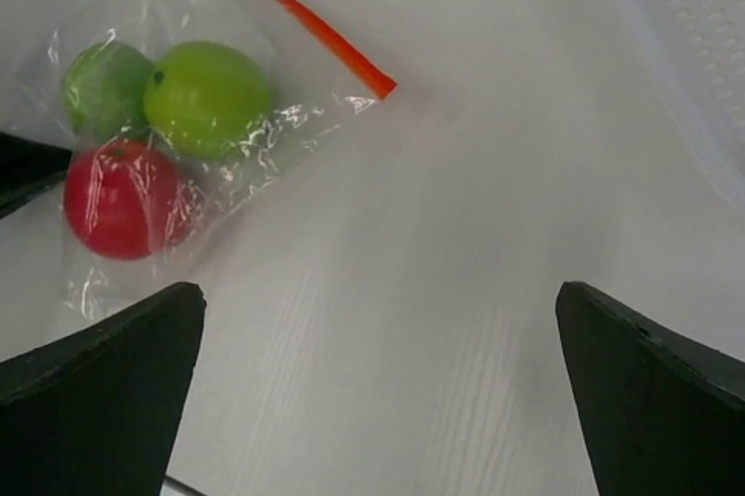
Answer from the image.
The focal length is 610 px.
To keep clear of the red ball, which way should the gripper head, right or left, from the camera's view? right
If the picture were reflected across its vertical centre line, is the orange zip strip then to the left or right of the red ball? left
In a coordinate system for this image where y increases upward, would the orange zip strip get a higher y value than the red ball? yes
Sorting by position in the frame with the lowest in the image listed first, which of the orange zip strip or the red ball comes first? the red ball
